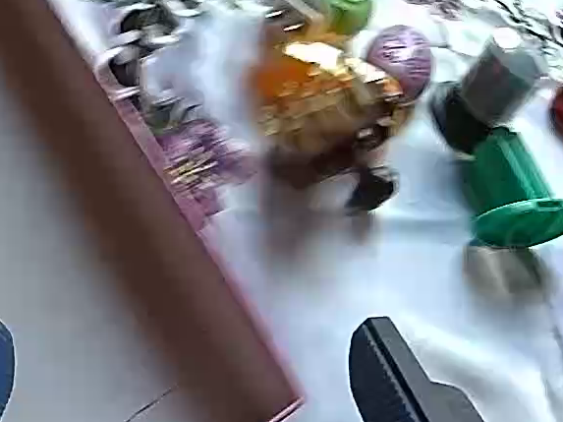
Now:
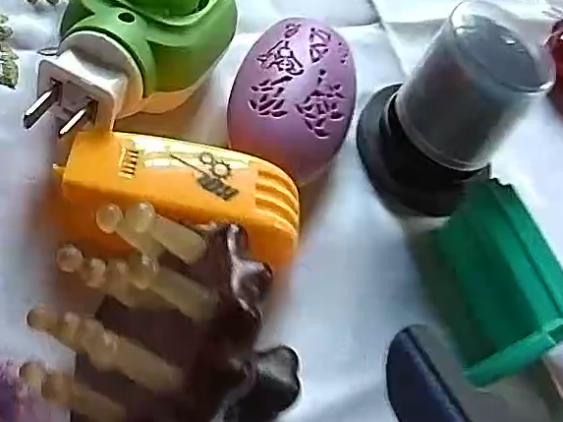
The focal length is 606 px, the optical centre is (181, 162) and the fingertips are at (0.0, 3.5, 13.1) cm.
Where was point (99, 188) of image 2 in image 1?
[304, 60]
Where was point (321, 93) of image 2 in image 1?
[417, 60]
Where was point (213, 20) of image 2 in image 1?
[365, 6]
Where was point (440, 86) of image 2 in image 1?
[484, 72]
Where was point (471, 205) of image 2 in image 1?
[492, 136]
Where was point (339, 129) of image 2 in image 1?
[424, 82]
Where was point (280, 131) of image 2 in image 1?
[395, 69]
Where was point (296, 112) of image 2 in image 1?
[403, 64]
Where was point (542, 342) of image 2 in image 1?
[529, 206]
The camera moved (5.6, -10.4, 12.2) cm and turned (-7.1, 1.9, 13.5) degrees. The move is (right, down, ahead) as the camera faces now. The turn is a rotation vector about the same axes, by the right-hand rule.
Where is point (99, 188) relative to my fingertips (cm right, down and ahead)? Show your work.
Match in image 1: (304, 60)
Lens distortion: small
Without the rotation = (304, 60) rotated by (7.1, -1.9, -13.5) degrees = (250, -42)
Parallax in y = -42 - 188 = -230 px
Pixels from centre = -42 - 162 = -204 px
Depth = (focal length × move down - pixels from centre × move ahead) / parallax = (606 × (-10.4) - (-204) × 12.2) / (-230) = (-6302.4 - (-2488.8)) / (-230) = -3813.6 / (-230) = 16.6 cm
Right of the camera = (x - centre x) × depth / focal length = (99 - 181) × 16.6 / 606 = -2.2 cm
Down from the camera = (y - centre y) × depth / focal length = (188 - 162) × 16.6 / 606 = 0.7 cm
From the fingertips = (right, down, depth) - fingertips = (-2.2, 0.7, 16.6) - (0.0, 3.5, 13.1) = (-2.2, -2.8, 3.5) cm
Between the fingers? no
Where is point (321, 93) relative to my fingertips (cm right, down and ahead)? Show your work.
Match in image 1: (417, 60)
Lens distortion: too large to triangulate
Estimated depth ≈ 19.9 cm
Right of the camera = (x - centre x) × depth / focal length = (321 - 181) × 19.9 / 606 = 4.6 cm
Down from the camera = (y - centre y) × depth / focal length = (93 - 162) × 19.9 / 606 = -2.3 cm
From the fingertips = (right, down, depth) - fingertips = (4.6, -2.3, 19.9) - (0.0, 3.5, 13.1) = (4.6, -5.8, 6.8) cm
Between the fingers? no
